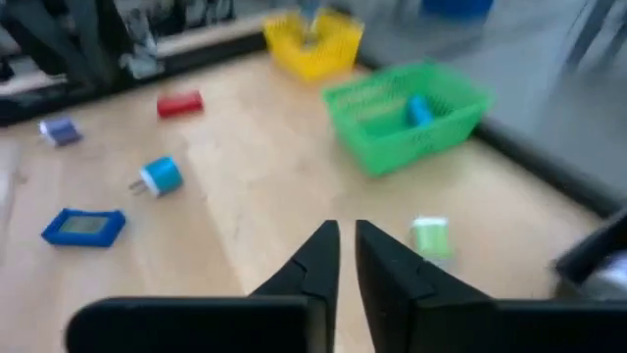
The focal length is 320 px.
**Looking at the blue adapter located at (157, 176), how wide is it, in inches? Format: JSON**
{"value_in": 1.3}

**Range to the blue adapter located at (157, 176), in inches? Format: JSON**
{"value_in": 12.8}

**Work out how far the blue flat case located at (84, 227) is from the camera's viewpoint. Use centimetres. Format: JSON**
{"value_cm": 30.0}

